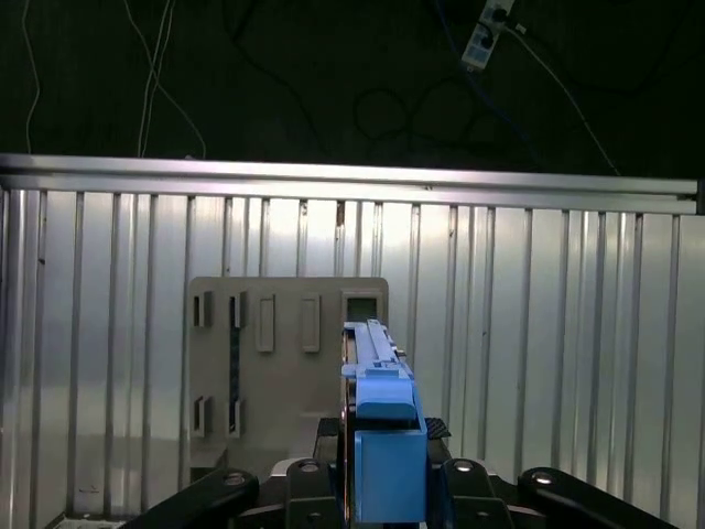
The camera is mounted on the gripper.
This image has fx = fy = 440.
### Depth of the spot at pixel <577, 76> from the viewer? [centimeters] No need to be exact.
129

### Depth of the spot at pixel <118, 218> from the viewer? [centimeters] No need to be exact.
47

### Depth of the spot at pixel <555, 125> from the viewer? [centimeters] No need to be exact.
129

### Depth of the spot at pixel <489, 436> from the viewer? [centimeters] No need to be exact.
46

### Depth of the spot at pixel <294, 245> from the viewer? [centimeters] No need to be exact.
46

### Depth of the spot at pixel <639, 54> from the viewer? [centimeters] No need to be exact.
129

